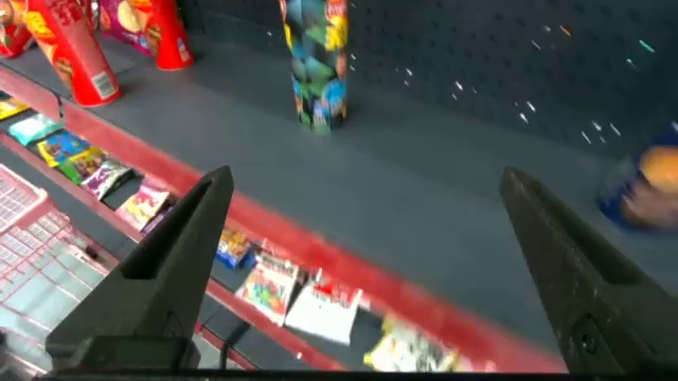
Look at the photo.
Operator: What's farther from the viewpoint: the point at column 572, row 72 or the point at column 250, row 292?
Robot: The point at column 250, row 292, by depth.
Operator: So how far is the point at column 497, row 150 from the point at column 250, row 292?
Robot: About 56.9cm, straight-line.
Operator: The point at column 464, row 291 — depth?
Robot: It's about 31.3cm away.
Operator: What is the true 3D distance from the point at column 464, row 291 to the point at column 423, row 204?
Robot: My estimate is 10.7cm.
Operator: Compute the depth of the point at column 502, row 158 in camera coordinates.
Robot: Roughly 44.1cm from the viewpoint.
Operator: Give the depth of the point at column 143, row 334 relative to the camera.
Robot: Roughly 6.7cm.
